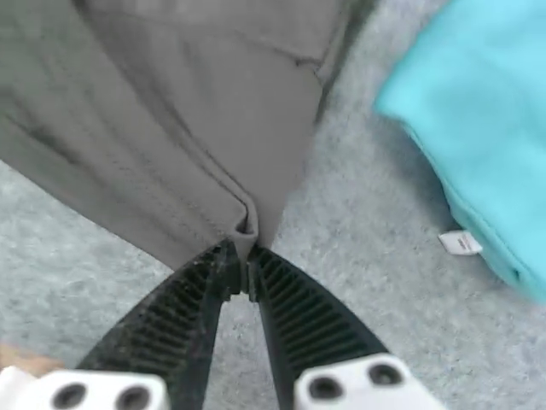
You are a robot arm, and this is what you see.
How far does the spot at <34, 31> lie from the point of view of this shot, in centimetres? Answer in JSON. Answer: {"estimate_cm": 14.4}
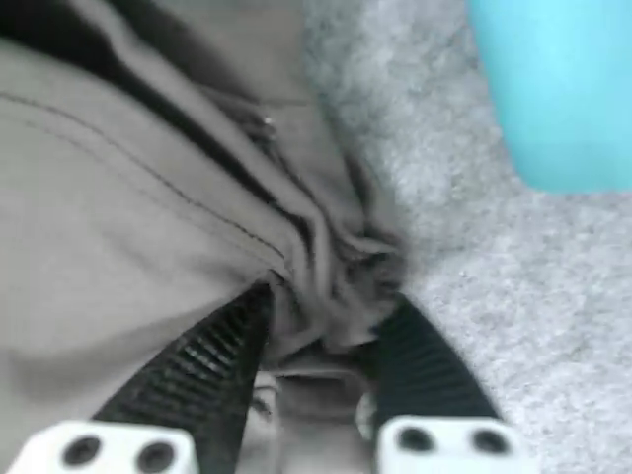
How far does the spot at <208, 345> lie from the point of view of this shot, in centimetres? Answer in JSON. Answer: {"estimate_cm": 10.1}
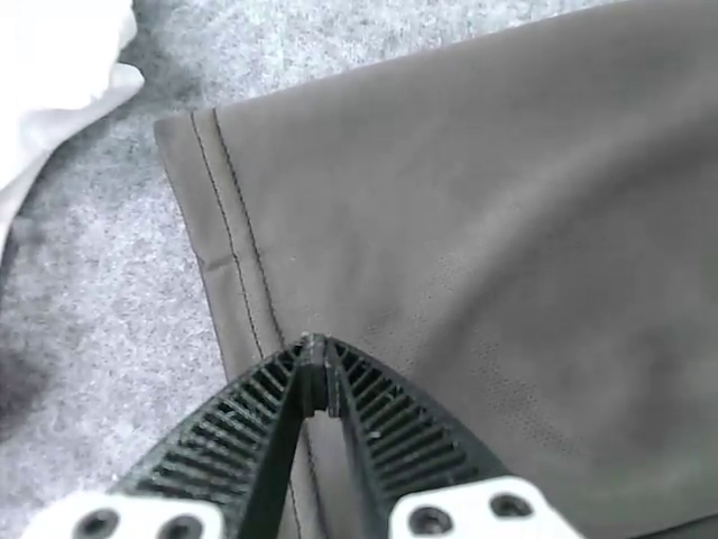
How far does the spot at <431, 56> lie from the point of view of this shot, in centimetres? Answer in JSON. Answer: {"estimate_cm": 16.0}
